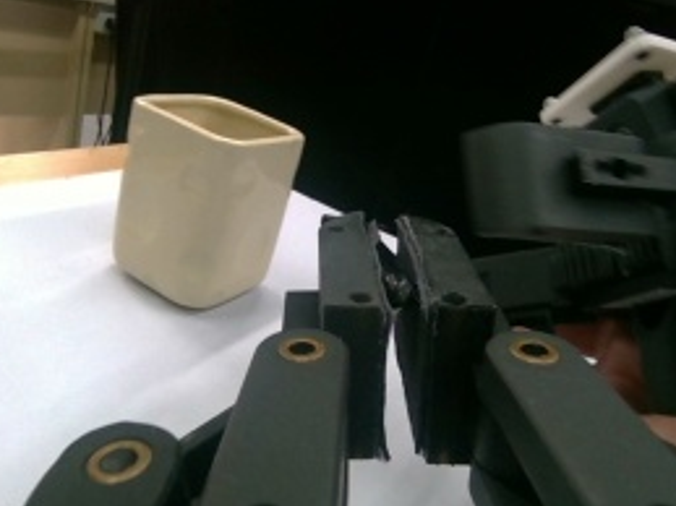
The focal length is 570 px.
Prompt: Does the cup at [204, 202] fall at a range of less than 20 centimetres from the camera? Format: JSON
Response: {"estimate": false}

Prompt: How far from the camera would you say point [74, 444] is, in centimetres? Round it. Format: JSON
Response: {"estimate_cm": 6}

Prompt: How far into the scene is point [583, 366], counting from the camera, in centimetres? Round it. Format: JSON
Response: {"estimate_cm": 7}

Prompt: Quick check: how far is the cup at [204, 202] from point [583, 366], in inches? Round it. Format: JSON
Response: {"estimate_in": 10}

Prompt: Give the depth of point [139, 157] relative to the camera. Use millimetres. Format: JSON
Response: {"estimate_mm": 313}

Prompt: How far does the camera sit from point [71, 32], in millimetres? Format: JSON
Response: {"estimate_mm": 1704}

